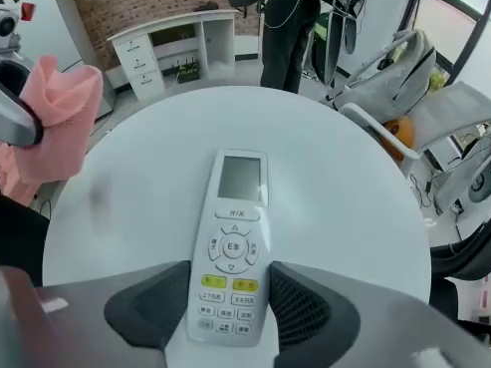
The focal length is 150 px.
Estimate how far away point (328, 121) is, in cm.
17.2
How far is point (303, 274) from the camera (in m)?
0.079
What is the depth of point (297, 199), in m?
0.128
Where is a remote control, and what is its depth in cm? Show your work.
Location: (231, 256)
Opposite edges: (196, 244), (269, 251)
Apparent size = √((269 − 196)² + (251 − 244)²) = 73 px
Real size ≈ 5.5 cm
Distance from the camera = focal length × real size / apparent size = 150 × 5.5 / 73 = 11.3 cm
